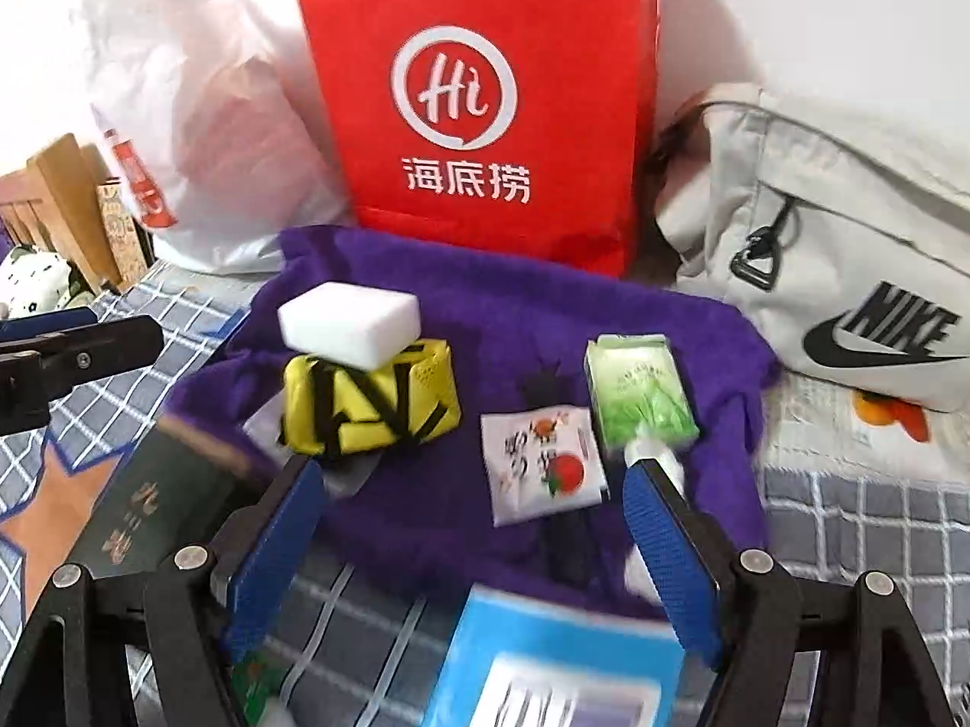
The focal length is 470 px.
If the camera had to dodge the pale grey backpack near (x=861, y=255), which way should it dodge, right or left?
(A) left
(B) right
-> (A) left
Pushing a blind up over this picture from the bottom, which disappears first: the blurred blue packet near (x=540, y=696) or the white tissue pack near (x=540, y=465)?
(A) the blurred blue packet
(B) the white tissue pack
-> (A) the blurred blue packet
